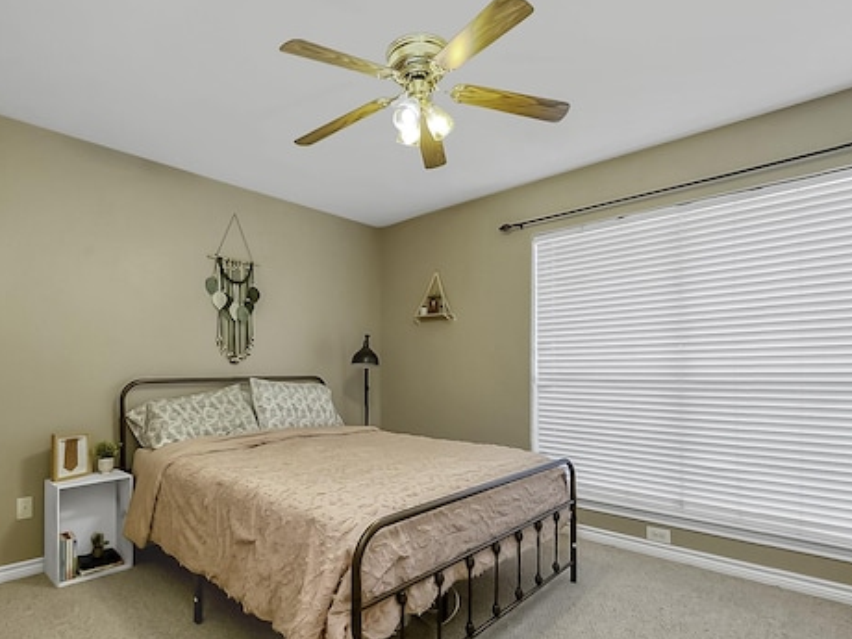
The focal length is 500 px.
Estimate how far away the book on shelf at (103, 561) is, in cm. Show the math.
Edge pixels: (77, 568), (121, 555)
Real size ≈ 26.6 cm
Size in pixels = sqrt((121 - 77)^2 + (568 - 555)^2) = 46 px
Distance from the camera = focal length * real size / size in pixels = 500 * 26.6 / 46 = 289.1 cm
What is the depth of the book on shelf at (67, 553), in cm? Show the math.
Edge pixels: (66, 531), (69, 579)
Real size ≈ 26.5 cm
Size in pixels = sqrt((69 - 66)^2 + (579 - 531)^2) = 48 px
Distance from the camera = focal length * real size / size in pixels = 500 * 26.5 / 48 = 276.0 cm
